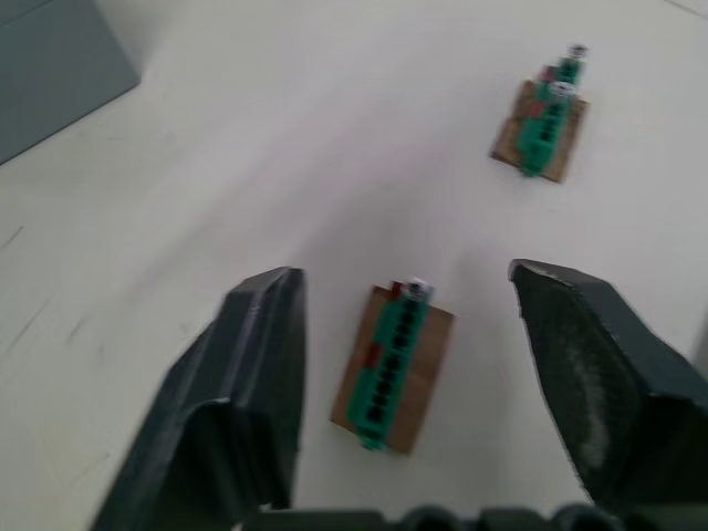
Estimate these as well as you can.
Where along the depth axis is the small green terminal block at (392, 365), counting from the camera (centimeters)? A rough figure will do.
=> approx. 12 centimetres
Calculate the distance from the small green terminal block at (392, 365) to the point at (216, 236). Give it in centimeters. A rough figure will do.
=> approx. 7 centimetres
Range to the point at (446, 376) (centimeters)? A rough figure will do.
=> approx. 12 centimetres
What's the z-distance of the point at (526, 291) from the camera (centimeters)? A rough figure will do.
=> approx. 10 centimetres
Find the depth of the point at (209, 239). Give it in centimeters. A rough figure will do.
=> approx. 14 centimetres
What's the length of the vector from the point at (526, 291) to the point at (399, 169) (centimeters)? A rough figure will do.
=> approx. 7 centimetres
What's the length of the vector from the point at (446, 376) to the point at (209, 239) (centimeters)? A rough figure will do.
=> approx. 9 centimetres
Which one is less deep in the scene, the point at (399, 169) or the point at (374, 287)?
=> the point at (374, 287)
